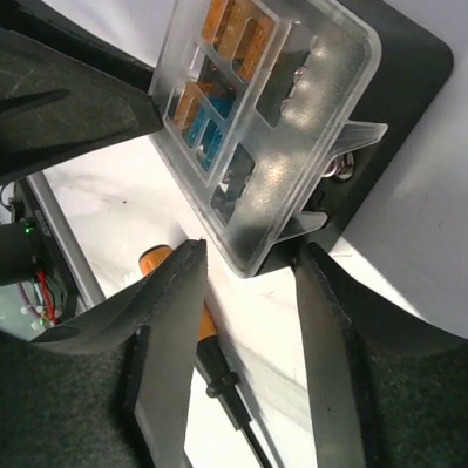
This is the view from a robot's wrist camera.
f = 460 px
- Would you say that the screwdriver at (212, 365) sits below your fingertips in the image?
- yes
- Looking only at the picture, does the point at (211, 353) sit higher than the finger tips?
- no
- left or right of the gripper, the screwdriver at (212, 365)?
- left
